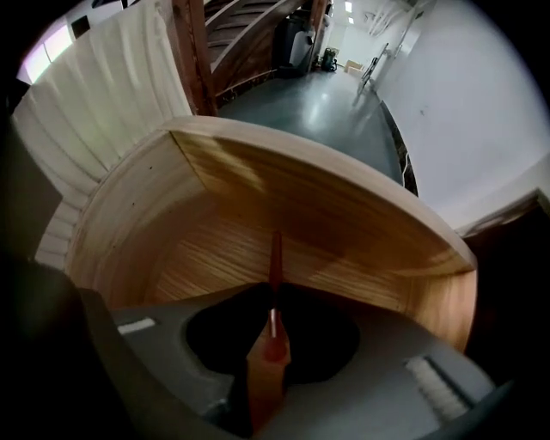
Operator: Please identify which of point column 211, row 113 and point column 268, row 124 is nearest the camera.
Robot: point column 211, row 113
Operator: distance camera point column 298, row 123
(Unit: cm) Leave out the unit.
Robot: 71.2
Operator: I need to know: is point column 374, row 166 nearer the camera than point column 319, row 101 is? Reply YES or NO.
Robot: YES.
Operator: What's the range from the camera to point column 389, row 158 in cm? Leave out the unit.
Robot: 72.8
